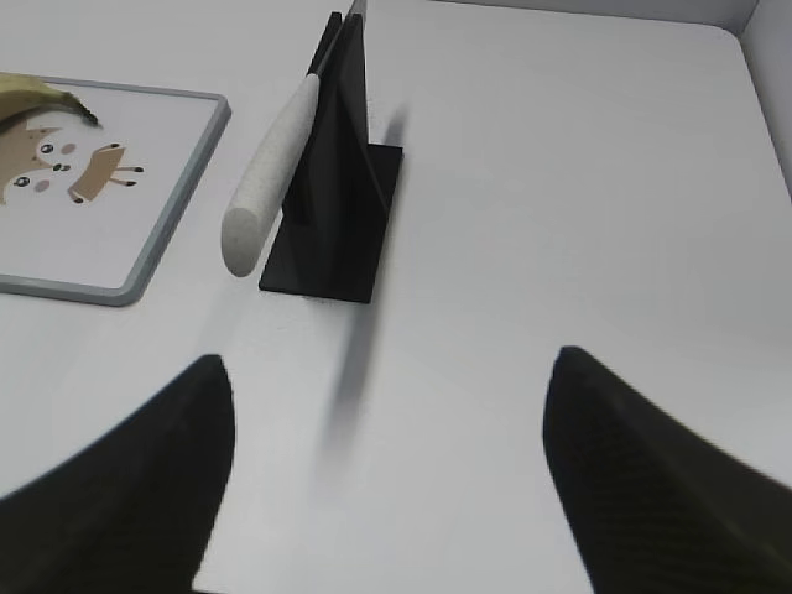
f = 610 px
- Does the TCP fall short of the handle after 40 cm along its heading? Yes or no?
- no
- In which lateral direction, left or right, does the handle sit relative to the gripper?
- left
